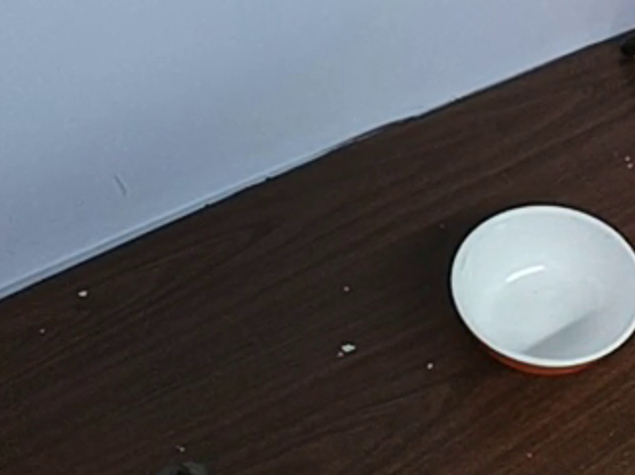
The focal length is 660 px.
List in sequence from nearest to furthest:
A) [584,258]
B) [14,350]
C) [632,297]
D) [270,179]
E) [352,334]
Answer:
[632,297] < [584,258] < [352,334] < [14,350] < [270,179]

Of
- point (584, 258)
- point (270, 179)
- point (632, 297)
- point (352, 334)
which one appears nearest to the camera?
point (632, 297)

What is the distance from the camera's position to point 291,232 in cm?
50.4

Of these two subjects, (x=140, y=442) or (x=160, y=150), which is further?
(x=160, y=150)

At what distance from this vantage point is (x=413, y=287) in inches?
17.85

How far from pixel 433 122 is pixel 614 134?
0.517ft

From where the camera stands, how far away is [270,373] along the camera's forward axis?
0.429 meters

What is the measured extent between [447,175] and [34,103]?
317mm

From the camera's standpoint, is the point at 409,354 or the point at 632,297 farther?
the point at 409,354

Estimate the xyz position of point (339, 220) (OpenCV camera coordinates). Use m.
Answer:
(0.017, -0.013, 0.503)

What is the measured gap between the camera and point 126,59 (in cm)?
43.9

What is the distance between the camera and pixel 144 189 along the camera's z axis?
0.518 m

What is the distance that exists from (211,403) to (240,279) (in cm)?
9.9

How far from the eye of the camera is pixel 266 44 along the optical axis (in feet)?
1.558

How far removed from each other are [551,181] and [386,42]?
17.4 cm

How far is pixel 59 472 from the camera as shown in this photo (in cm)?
40.3

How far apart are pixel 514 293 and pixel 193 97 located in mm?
269

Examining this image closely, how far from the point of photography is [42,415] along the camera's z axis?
0.433 m

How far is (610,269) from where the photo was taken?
384mm

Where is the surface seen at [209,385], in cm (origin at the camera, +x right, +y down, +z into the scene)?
(-7.3, 9.8, 43.0)

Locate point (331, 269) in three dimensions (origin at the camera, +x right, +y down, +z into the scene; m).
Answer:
(0.010, 0.023, 0.475)

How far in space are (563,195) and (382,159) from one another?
0.492ft

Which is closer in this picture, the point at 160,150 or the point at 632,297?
the point at 632,297
